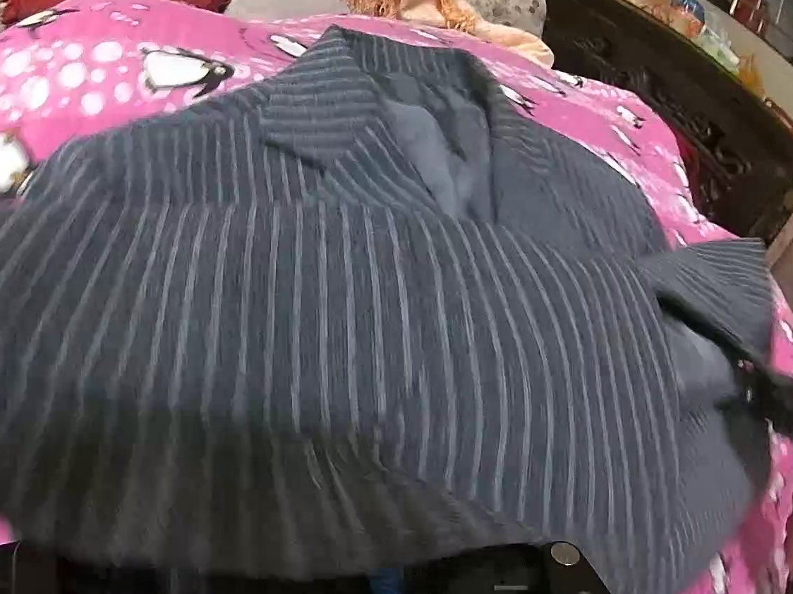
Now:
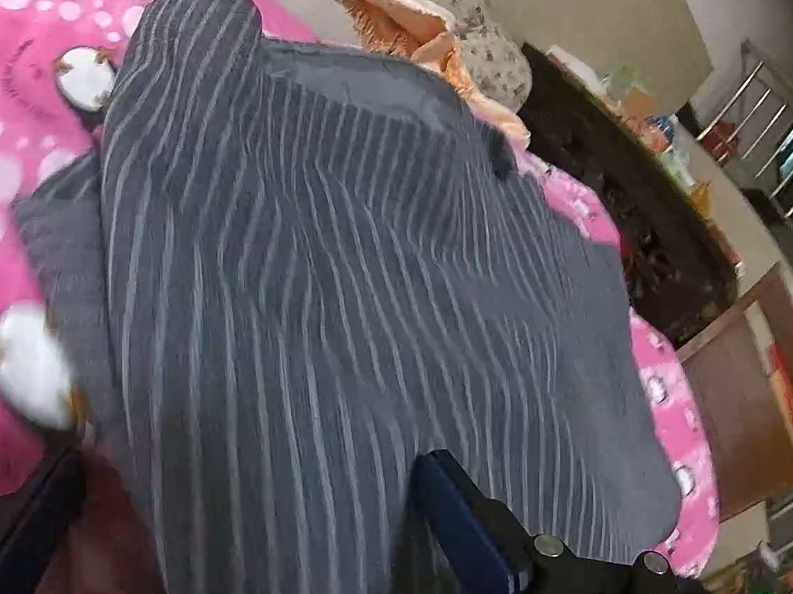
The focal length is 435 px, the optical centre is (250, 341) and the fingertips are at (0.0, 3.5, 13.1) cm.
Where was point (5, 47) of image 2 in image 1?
out of view
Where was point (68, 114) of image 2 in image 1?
out of view
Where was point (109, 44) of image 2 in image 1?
[12, 124]
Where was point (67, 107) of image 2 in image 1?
out of view
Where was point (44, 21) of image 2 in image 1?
out of view
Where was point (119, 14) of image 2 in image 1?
[17, 91]
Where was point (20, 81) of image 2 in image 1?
out of view
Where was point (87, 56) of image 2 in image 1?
out of view
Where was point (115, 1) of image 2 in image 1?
[14, 80]
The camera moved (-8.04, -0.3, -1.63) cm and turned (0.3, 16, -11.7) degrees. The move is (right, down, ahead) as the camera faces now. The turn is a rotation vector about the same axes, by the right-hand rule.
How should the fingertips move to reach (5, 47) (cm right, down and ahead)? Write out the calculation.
Same point in image 1: out of view, so can't triangulate
Estimated depth ~ 13.9 cm
Right of the camera ~ -11.1 cm
Down from the camera ~ -13.3 cm
Offset = (right, down, depth) - fingertips = (-11.1, -13.3, 13.9) - (0.0, 3.5, 13.1) = (-11.1, -16.8, 0.8) cm
If I closed now, would that point be between the fingertips? no
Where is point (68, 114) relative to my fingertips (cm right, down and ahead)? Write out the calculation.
Same point in image 1: out of view, so can't triangulate
Estimated depth ~ 15.1 cm
Right of the camera ~ -7.5 cm
Down from the camera ~ -9.4 cm
Offset = (right, down, depth) - fingertips = (-7.5, -9.4, 15.1) - (0.0, 3.5, 13.1) = (-7.5, -12.9, 2.0) cm
If I closed now, would that point be between the fingertips? no
